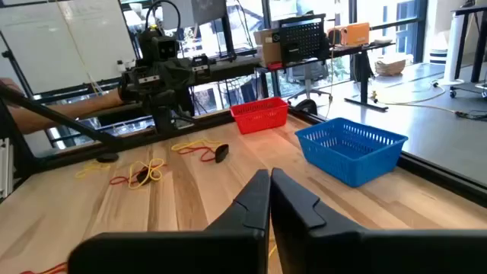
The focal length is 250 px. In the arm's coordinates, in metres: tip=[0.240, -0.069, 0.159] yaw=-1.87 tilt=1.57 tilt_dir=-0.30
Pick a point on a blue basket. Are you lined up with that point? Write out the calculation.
Blue basket: pixel (351, 148)
Going straight down, the gripper lands: below the image
Error right in the image ≈ 0.165 m
Error up in the image ≈ 0.345 m
Image right, in the arm's axes = (cos(yaw), sin(yaw)) = (cos(-1.87), sin(-1.87)) = (-0.295, -0.956)
Image up, in the arm's axes = (-sin(yaw), cos(yaw)) = (0.956, -0.295)
Move = error right × image right + error up × image up = 0.165 × (-0.295, -0.956) + 0.345 × (0.956, -0.295) = (0.281, -0.260) m
New position = tip + move = (0.240, -0.069) + (0.281, -0.260) = (0.521, -0.329) m
Length of the move = √(0.281² + (-0.260)²) = 0.383 m
Lined up (within 0.02 m)? 0.383 ≥ 0.02, so no
